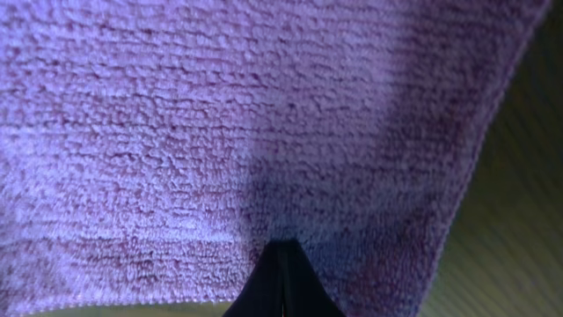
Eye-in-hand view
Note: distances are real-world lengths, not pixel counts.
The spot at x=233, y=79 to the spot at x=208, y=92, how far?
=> 0.7 centimetres
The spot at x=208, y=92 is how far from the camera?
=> 7.1 centimetres
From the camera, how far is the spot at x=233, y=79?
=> 7.0 centimetres
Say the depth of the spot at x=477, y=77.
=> 7.3 centimetres
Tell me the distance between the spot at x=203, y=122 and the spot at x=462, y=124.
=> 7.0 centimetres
